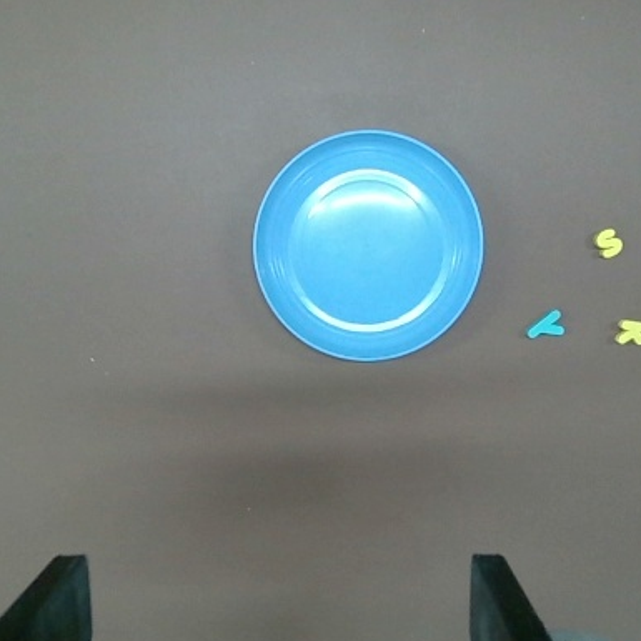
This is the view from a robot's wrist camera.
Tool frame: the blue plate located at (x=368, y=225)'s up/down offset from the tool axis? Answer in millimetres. 114 mm up in the wrist view.
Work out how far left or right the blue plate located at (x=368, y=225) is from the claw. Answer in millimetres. Something like 50 mm right.
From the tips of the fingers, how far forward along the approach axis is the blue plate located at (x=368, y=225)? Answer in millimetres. Around 418 mm to go.
